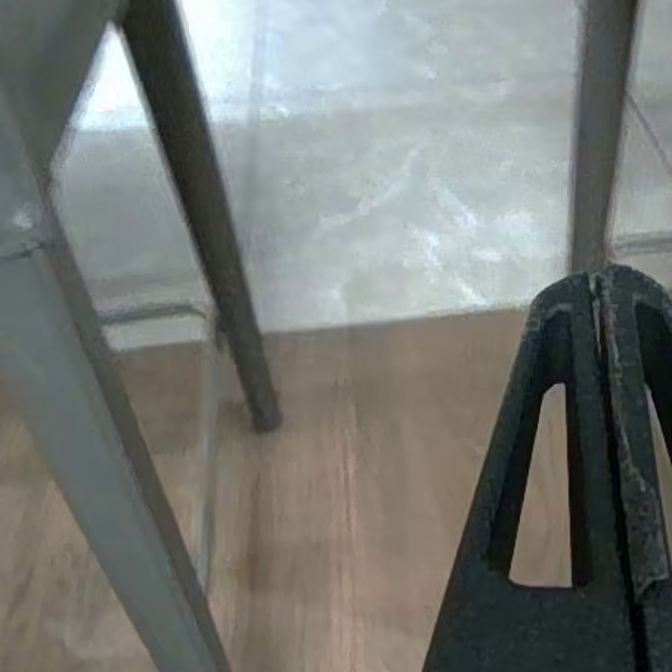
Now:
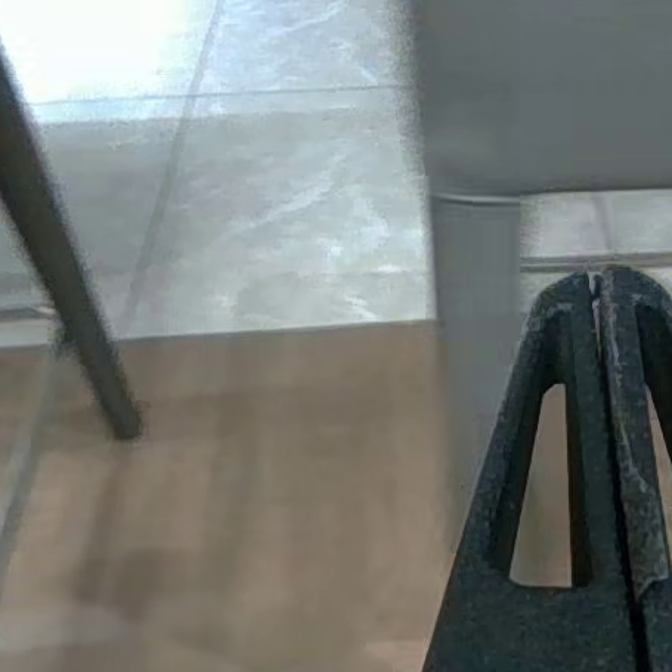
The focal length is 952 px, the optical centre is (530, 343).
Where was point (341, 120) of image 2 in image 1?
[409, 115]
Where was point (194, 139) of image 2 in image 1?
[267, 139]
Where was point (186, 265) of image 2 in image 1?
[288, 261]
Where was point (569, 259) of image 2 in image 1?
[660, 237]
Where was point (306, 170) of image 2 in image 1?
[387, 165]
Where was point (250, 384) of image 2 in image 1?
[378, 373]
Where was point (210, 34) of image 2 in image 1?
[260, 37]
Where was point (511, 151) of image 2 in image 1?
out of view
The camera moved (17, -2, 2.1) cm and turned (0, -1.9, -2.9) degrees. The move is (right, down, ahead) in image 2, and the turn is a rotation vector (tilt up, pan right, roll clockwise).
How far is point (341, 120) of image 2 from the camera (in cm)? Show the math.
In image 1: (409, 115)
Lens distortion: small
With the camera's turn undone = (409, 115) rotated by (0, 1.9, 2.9) degrees = (453, 111)
Shift in x = 453 − 341 = 112 px
Pixels from centre = 453 − 530 = -77 px
Depth = (focal length × move right − pixels from centre × move ahead) ÷ shift = (952 × 17 − (-77) × 2.1) ÷ 112 = (16184 − (-161.7)) ÷ 112 = 16345.7 ÷ 112 = 145.9 cm
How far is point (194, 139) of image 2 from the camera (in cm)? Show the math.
In image 1: (267, 139)
Lens distortion: small
With the camera's turn undone = (267, 139) rotated by (0, 1.9, 2.9) degrees = (311, 129)
Shift in x = 311 − 194 = 117 px
Pixels from centre = 311 − 530 = -219 px
Depth = (focal length × move right − pixels from centre × move ahead) ÷ shift = (952 × 17 − (-219) × 2.1) ÷ 117 = (16184 − (-459.9)) ÷ 117 = 16643.9 ÷ 117 = 142.3 cm
